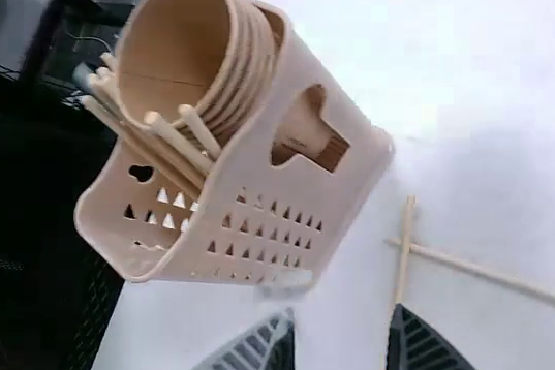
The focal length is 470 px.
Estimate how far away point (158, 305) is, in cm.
41.0
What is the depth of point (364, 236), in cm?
32.3
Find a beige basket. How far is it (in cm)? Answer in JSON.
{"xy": [302, 226], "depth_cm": 29.6}
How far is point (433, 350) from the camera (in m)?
0.107
